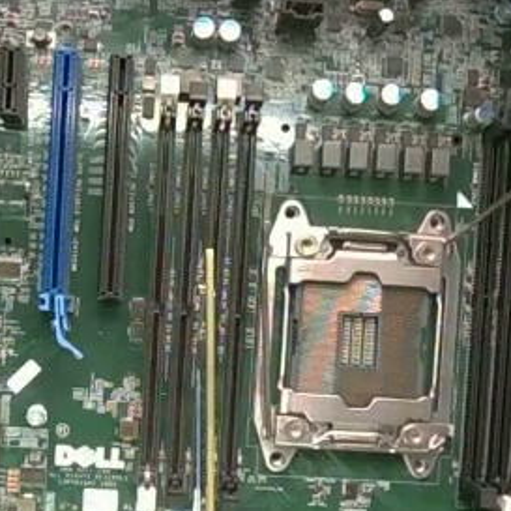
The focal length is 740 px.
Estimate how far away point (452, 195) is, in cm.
28.3
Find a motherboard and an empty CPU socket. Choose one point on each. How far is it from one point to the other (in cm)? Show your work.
Motherboard: at (42, 435), depth: about 28.2 cm
Empty CPU socket: at (354, 332), depth: about 28.1 cm
Offset across the image: about 12.6 cm
Depth offset = 28.2 - 28.1 = 0.1 cm
Distance = sqrt(offset across the image^2 + depth offset^2) = sqrt(12.6^2 + 0.1^2) = 12.6 cm
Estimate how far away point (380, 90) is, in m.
0.278
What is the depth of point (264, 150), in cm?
28.0
